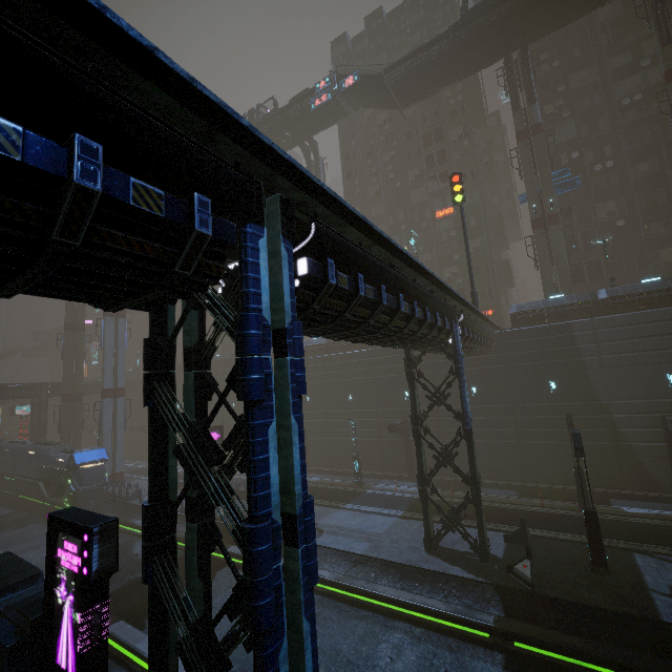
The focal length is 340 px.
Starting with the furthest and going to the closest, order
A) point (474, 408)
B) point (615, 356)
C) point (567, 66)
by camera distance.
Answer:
1. point (567, 66)
2. point (474, 408)
3. point (615, 356)

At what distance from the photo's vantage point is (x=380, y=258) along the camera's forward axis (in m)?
9.91

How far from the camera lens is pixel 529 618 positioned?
12.6m

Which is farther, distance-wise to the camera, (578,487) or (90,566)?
(578,487)

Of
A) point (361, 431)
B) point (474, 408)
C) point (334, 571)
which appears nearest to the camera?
point (334, 571)

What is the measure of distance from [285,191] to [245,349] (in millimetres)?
3122

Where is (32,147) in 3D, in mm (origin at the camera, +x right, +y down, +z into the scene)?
(-2811, -1743, 3107)

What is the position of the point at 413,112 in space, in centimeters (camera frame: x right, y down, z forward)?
(1062, -3069, 4622)

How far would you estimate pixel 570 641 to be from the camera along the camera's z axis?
1105 cm

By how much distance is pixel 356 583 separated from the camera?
1521 centimetres

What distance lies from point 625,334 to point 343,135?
44.5 m

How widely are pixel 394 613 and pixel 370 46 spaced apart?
6426cm

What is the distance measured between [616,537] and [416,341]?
14640mm

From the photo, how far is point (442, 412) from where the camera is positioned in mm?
29641

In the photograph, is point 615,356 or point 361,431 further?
point 361,431

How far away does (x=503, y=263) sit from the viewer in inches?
1620

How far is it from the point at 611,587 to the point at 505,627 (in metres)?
4.84

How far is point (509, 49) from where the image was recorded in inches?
1206

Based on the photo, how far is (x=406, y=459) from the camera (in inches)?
1192

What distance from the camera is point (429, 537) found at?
16766mm

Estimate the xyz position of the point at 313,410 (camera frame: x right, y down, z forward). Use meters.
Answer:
(-2.53, 8.28, 37.59)

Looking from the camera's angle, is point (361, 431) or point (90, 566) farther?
point (361, 431)

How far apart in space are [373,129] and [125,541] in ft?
182
